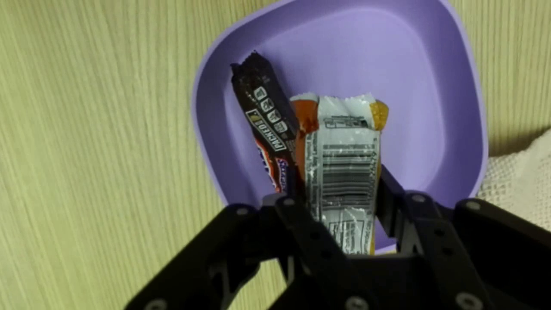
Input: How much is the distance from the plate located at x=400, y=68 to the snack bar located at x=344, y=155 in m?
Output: 0.12 m
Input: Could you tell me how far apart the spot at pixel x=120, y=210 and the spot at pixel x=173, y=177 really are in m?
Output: 0.06 m
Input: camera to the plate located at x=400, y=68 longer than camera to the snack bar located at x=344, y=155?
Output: yes
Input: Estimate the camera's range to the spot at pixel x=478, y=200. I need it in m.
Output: 0.12 m
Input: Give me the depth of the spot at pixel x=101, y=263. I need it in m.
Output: 0.27 m
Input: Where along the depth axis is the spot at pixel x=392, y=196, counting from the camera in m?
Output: 0.13 m
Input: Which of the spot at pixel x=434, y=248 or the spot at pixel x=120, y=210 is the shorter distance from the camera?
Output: the spot at pixel x=434, y=248
